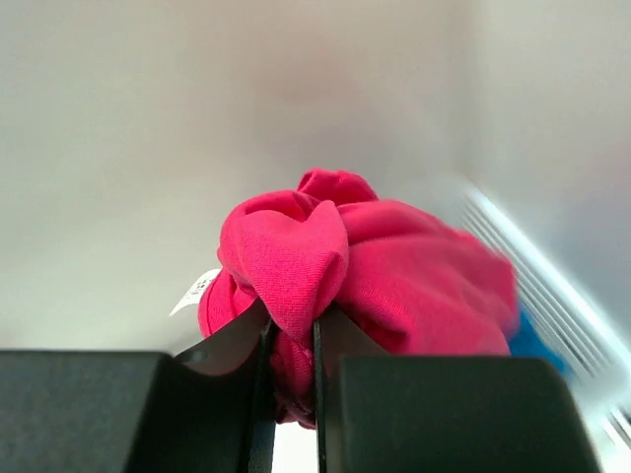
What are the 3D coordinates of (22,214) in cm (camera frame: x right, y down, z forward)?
(-30.3, -2.9, 39.4)

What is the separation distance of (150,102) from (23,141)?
11.7 cm

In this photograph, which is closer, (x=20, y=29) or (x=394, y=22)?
(x=20, y=29)

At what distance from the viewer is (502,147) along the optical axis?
47.0 cm

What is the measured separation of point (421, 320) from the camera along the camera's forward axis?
115mm

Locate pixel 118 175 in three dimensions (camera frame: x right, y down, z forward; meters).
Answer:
(-0.206, -0.069, 0.400)

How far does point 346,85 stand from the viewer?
41.5 centimetres

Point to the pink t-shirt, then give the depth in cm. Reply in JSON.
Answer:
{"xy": [394, 286], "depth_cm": 11.6}

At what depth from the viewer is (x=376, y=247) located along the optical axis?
0.125 metres

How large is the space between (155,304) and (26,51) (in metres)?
0.362

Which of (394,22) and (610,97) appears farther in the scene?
(394,22)

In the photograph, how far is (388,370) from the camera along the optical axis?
0.107ft

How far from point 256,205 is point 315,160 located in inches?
13.92

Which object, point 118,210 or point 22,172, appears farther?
point 118,210

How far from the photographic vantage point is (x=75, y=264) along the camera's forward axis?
46.5cm

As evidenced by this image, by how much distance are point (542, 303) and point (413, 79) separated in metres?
0.329

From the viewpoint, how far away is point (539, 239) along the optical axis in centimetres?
48.9

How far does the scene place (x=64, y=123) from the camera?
1.135ft
